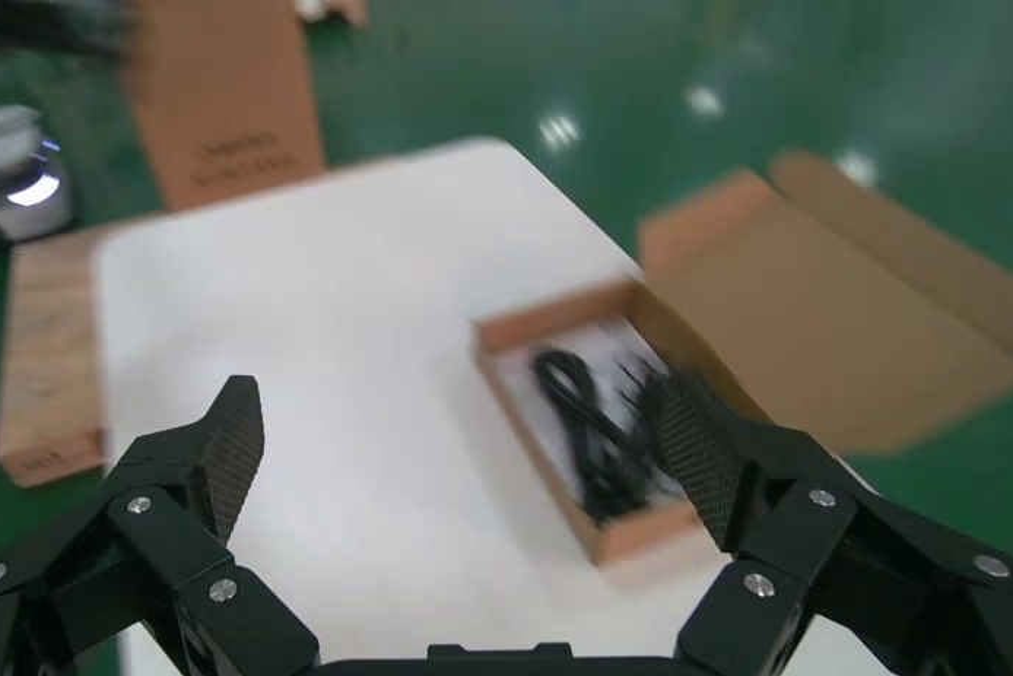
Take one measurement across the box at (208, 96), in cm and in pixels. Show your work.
Real span ≈ 39.8 cm
Opposite edges: (133, 112), (310, 76)
Span in pixels = √((310 − 133)² + (112 − 76)²) = 181 px
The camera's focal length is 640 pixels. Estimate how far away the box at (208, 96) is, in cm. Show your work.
Depth = focal length × real span / span in pixels = 640 × 39.8 / 181 = 140.7 cm
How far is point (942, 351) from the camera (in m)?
0.49
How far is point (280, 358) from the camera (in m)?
0.67
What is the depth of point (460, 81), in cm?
274.3
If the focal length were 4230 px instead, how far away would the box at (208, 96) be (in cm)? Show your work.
Depth = focal length × real span / span in pixels = 4230 × 39.8 / 181 = 930.1 cm
